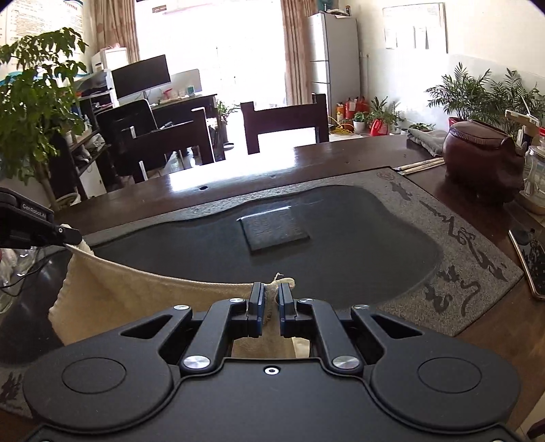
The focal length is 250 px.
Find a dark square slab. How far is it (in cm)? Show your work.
Pixel: (274, 231)
Endpoints: (245, 235), (298, 222)
Apparent size = sqrt((298 - 245)^2 + (235 - 222)^2) = 55 px
True size: about 8.5 cm
Depth = focal length * true size / apparent size = 250 * 8.5 / 55 = 38.6 cm
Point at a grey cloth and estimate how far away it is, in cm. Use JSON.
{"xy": [426, 138], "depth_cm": 62.1}
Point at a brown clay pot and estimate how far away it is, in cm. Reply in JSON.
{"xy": [484, 156], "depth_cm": 34.0}
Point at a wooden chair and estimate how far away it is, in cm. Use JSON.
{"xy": [286, 122], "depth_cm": 109.9}
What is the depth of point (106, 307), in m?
0.208
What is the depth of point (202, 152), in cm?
109.7
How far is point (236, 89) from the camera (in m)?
3.127
